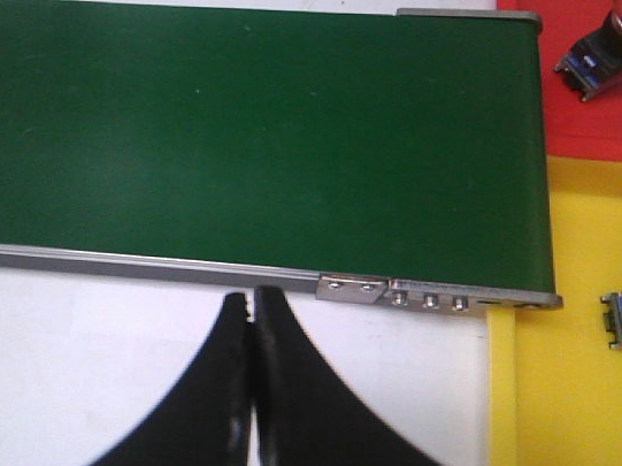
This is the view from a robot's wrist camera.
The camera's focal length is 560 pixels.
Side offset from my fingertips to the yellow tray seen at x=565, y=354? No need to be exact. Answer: Measured sideways from the fingers, the position of the yellow tray seen at x=565, y=354 is 172 mm to the right.
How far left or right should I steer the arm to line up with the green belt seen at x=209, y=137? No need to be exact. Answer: Measured sideways from the fingers, the position of the green belt seen at x=209, y=137 is 27 mm to the left.
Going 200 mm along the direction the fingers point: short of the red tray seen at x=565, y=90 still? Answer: yes
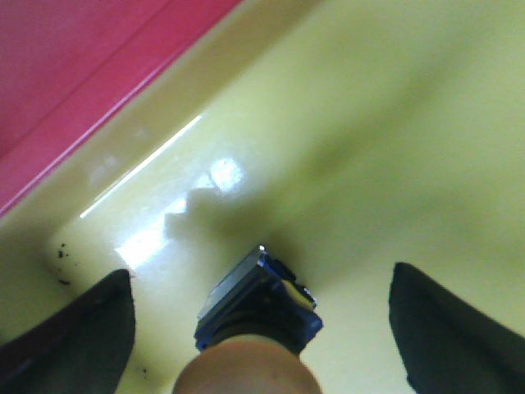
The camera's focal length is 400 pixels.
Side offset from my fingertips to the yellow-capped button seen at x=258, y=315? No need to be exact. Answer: Measured sideways from the fingers, the position of the yellow-capped button seen at x=258, y=315 is 3 mm to the left.
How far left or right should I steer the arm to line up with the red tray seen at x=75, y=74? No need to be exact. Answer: Measured sideways from the fingers, the position of the red tray seen at x=75, y=74 is 78 mm to the left.
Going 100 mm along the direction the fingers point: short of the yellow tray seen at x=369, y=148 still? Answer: no
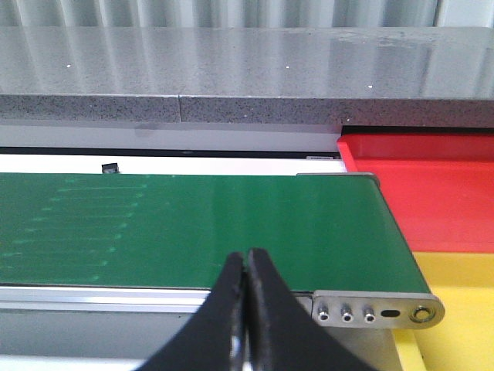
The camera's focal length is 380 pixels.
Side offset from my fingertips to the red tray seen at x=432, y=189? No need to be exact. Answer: Measured sideways from the fingers, the position of the red tray seen at x=432, y=189 is 228 mm to the right.
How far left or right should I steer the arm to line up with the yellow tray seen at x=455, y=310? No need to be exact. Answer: Measured sideways from the fingers, the position of the yellow tray seen at x=455, y=310 is 166 mm to the right.
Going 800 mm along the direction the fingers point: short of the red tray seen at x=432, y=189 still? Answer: no
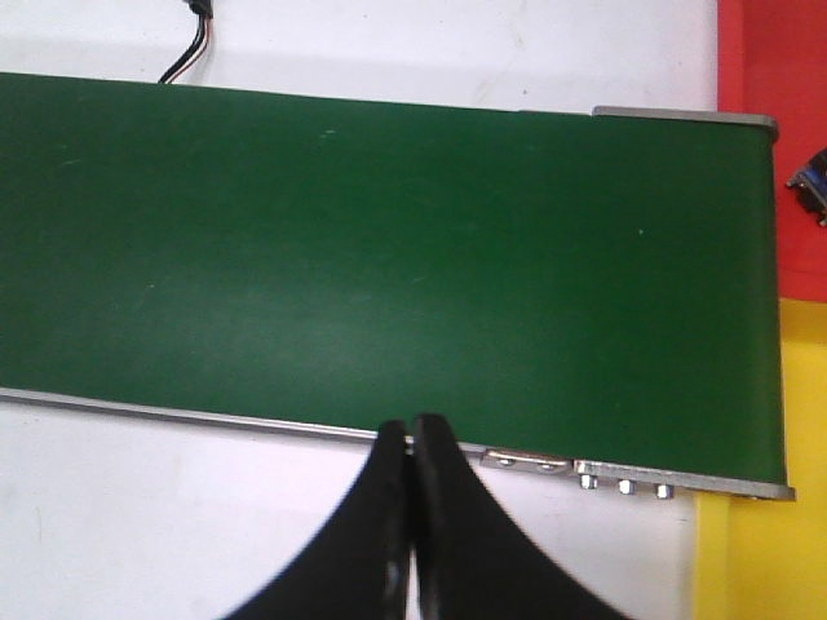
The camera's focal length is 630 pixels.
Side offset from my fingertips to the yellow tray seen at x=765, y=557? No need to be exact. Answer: Measured sideways from the fingers, the position of the yellow tray seen at x=765, y=557 is 156 mm to the right.
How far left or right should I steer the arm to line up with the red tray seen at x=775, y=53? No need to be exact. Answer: Measured sideways from the fingers, the position of the red tray seen at x=775, y=53 is 205 mm to the right.
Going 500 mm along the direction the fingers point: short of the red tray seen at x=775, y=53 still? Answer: no
